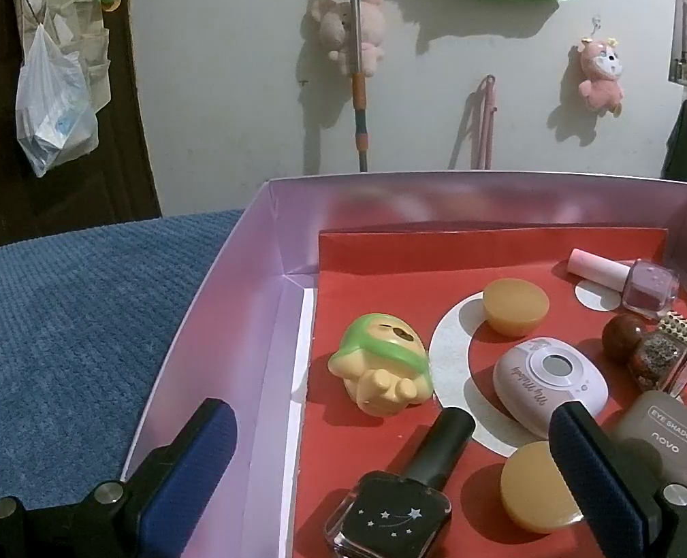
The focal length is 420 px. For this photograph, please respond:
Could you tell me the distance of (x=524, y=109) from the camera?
3.719 ft

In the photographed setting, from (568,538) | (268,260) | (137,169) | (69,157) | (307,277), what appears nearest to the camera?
(568,538)

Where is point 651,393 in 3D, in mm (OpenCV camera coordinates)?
(138, 52, 148)

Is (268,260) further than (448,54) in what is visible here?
No

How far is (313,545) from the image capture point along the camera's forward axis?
13.0cm

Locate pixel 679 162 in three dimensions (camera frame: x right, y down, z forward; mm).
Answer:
(1177, -433, 1101)

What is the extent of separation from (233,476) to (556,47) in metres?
1.344

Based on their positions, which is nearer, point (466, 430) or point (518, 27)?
point (466, 430)

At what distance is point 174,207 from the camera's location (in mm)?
1354

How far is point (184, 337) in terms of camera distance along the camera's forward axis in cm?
13.3

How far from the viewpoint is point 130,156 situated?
1.136 m

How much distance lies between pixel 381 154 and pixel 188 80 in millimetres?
644

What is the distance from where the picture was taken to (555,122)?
1.144 m

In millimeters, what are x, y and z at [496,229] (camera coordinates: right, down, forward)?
(97, -32, 255)

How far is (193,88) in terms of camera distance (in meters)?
1.130

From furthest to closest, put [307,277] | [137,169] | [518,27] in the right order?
[137,169]
[518,27]
[307,277]

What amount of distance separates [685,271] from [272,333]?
0.981ft

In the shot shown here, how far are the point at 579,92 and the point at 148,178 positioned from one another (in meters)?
1.369

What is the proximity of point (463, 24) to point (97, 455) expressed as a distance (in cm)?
124.7

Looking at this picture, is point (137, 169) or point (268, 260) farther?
point (137, 169)

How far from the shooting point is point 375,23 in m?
0.949

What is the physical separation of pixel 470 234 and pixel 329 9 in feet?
3.265

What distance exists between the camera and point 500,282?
226mm
